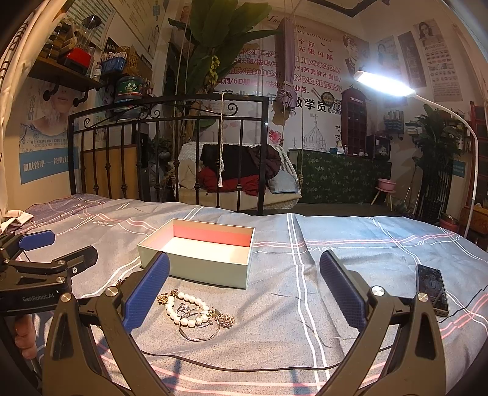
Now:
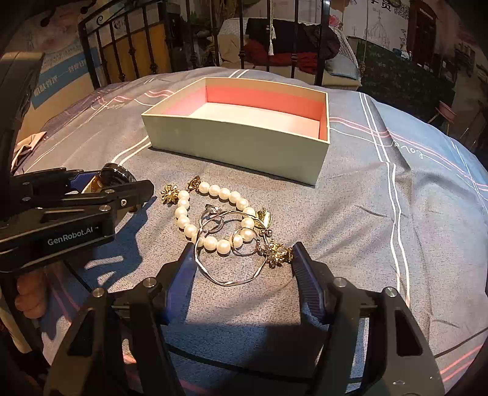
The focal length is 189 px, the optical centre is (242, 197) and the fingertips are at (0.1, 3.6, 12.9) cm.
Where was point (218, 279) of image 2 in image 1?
[190, 338]
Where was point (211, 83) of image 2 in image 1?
[177, 223]
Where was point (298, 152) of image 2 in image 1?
[231, 272]
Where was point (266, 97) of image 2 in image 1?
[213, 235]
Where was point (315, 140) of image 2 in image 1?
[241, 264]
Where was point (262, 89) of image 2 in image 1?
[210, 229]
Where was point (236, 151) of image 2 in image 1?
[197, 273]
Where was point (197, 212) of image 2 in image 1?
[177, 307]
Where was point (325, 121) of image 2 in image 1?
[250, 250]
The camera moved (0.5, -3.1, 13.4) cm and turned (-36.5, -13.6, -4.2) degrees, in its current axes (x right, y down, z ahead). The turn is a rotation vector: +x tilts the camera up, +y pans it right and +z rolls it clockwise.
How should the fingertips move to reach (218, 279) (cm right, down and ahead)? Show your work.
Match in image 1: (190, 338)
Lens distortion: too large to triangulate
Estimated depth ~ 11.0 cm
Right of the camera ~ -1.5 cm
Down from the camera ~ 5.2 cm
Offset = (right, down, depth) - fingertips = (-1.5, 5.2, 11.0) - (0.1, 3.6, 12.9) = (-1.6, 1.6, -1.9) cm
Between the fingers? maybe
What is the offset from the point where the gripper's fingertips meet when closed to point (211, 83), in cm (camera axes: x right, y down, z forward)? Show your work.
Match in image 1: (177, 223)
Lens distortion: too large to triangulate
Estimated depth ~ 26.8 cm
Right of the camera ~ -5.2 cm
Down from the camera ~ -18.8 cm
Offset = (right, down, depth) - fingertips = (-5.2, -18.8, 26.8) - (0.1, 3.6, 12.9) = (-5.3, -22.4, 13.9) cm
Between the fingers? no
